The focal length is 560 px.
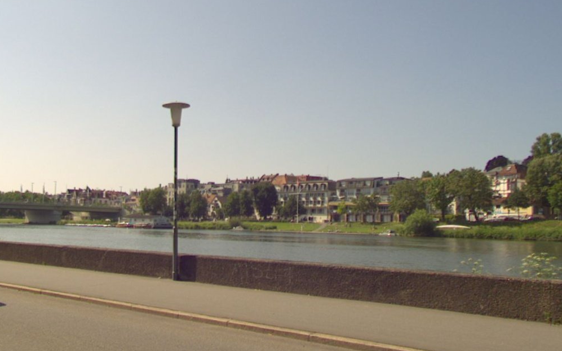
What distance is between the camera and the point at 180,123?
13.0 meters

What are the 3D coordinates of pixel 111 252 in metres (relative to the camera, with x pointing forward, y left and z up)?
(13.76, 4.30, -1.89)

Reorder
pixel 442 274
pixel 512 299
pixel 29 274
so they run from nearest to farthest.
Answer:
pixel 512 299, pixel 442 274, pixel 29 274

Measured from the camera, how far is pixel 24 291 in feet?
35.4

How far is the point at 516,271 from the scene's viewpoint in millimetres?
10316

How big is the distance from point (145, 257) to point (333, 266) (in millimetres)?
4846

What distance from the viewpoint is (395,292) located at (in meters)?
9.78

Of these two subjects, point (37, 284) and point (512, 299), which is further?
point (37, 284)

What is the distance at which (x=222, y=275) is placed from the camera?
38.6ft

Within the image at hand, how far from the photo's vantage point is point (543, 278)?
9.92 meters

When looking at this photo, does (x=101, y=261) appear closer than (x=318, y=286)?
No

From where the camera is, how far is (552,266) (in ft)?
32.5

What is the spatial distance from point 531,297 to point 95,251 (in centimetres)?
1005

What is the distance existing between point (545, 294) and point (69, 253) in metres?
11.3

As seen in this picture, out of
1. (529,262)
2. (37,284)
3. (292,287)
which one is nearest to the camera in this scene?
(529,262)

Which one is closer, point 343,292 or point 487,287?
point 487,287

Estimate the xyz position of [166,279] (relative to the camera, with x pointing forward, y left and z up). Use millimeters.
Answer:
(12654, 2639, -2311)

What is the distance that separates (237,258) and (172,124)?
10.8 feet

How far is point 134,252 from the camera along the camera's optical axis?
1378 centimetres

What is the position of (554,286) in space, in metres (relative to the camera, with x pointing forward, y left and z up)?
(8.55, -3.83, -1.54)

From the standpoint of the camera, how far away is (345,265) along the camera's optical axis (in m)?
10.7

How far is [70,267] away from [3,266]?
6281 millimetres

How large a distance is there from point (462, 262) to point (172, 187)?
6.11m
